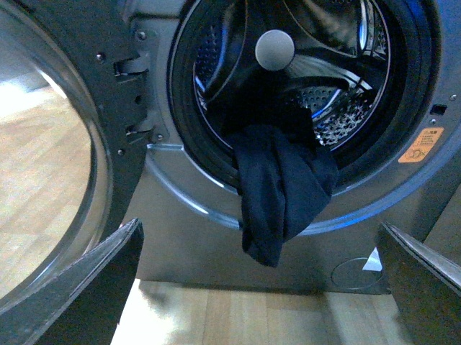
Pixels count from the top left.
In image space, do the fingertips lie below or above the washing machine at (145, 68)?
below
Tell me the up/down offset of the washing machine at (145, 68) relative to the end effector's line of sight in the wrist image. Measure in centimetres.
up 0.4 cm
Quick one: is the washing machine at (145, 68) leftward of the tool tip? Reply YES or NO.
YES
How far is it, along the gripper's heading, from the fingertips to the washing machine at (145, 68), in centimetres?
30.5 cm
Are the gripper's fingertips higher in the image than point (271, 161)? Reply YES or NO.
NO
